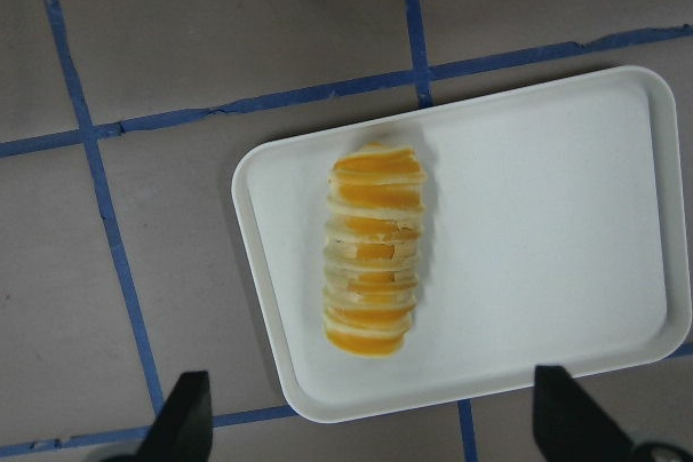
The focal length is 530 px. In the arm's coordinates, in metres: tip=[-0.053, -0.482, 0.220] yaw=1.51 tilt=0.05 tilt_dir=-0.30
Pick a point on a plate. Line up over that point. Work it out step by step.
Plate: pixel (554, 256)
Spot straight below the gripper: (353, 235)
Offset right in the picture ≈ 0.149 m
Offset up in the picture ≈ -0.030 m
Picture right, in the arm's axes = (cos(yaw), sin(yaw)) = (cos(1.51), sin(1.51)) = (0.061, 0.998)
Picture up, in the arm's axes = (-sin(yaw), cos(yaw)) = (-0.998, 0.061)
Move = offset right · picture right + offset up · picture up = 0.149 · (0.061, 0.998) + (-0.030) · (-0.998, 0.061) = (0.039, 0.147) m
Goal = tip + move = (-0.053, -0.482) + (0.039, 0.147) = (-0.014, -0.335) m
Distance to move = √(0.039² + 0.147²) = 0.152 m
Lined up already (within 0.02 m)? 0.152 ≥ 0.02, so no
